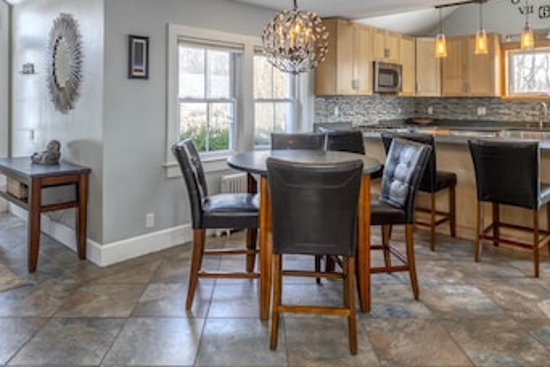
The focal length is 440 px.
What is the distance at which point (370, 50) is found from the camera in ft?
18.1

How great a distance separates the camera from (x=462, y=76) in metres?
6.37

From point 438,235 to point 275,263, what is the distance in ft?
7.97

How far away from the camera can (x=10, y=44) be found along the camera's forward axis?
4.84 meters

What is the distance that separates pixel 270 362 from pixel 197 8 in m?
3.02

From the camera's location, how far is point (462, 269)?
11.5 ft

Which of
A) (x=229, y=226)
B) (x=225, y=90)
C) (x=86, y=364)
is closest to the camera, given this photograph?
(x=86, y=364)

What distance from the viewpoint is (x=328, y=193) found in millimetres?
2235

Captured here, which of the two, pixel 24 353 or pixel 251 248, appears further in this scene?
pixel 251 248

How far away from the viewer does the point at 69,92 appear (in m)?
3.74

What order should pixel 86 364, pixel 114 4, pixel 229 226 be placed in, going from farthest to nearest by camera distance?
pixel 114 4 > pixel 229 226 > pixel 86 364

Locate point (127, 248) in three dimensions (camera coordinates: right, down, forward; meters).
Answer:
(-1.19, 0.50, 3.68)

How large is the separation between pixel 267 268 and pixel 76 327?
112 cm

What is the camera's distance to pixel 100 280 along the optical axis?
3281 millimetres

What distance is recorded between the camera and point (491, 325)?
266 centimetres

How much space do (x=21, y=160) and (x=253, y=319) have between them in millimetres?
2745

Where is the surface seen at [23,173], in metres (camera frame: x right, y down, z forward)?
(-1.94, -0.10, 3.44)

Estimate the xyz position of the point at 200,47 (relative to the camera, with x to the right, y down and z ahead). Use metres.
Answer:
(-0.70, -1.29, 4.03)

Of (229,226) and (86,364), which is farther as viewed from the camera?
(229,226)

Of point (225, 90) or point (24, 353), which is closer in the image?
point (24, 353)

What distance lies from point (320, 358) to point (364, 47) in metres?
4.09

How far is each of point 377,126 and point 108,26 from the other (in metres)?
4.15

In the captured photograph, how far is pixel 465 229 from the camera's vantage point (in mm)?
4253
